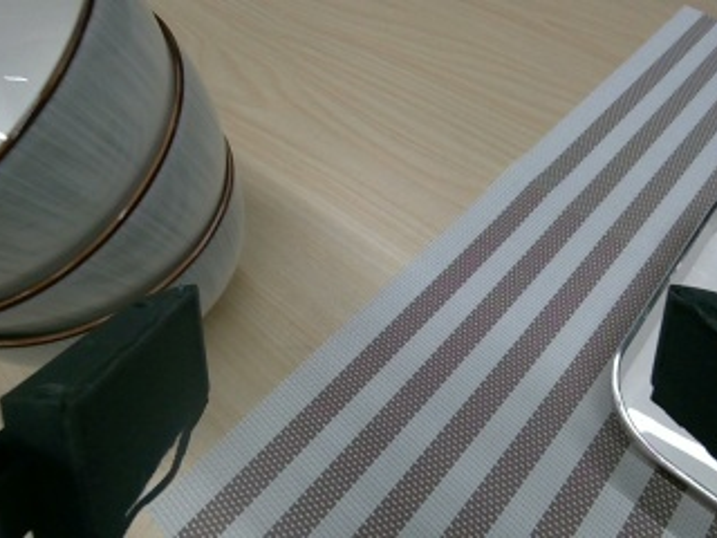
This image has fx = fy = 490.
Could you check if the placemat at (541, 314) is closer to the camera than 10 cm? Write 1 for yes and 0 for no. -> 0
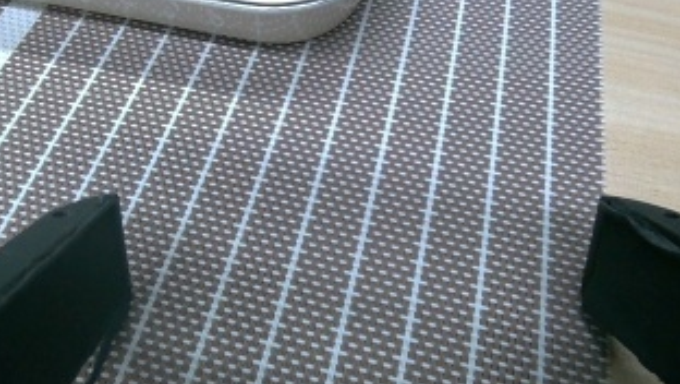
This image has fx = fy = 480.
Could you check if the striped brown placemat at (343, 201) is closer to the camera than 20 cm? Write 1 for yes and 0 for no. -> 1
